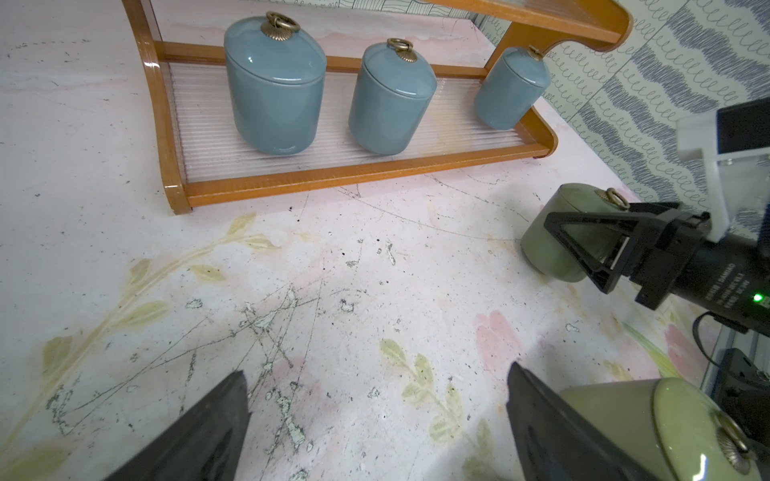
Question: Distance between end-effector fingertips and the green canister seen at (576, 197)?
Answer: Distance is 0.272 meters.

